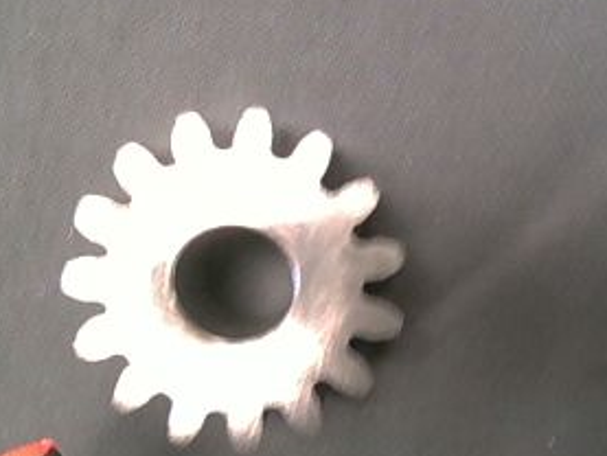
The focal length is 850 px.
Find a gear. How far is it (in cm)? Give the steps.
Position in the image: (237, 185)
Edge pixels: (62, 277), (386, 277)
Size in the image = 386 - 62 = 324 px
Physical size ≈ 4.2 cm
Depth = focal length · physical size / size in the image = 850 · 4.2 / 324 = 11.0 cm
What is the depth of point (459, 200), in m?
0.127
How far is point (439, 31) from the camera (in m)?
0.125
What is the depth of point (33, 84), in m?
0.122
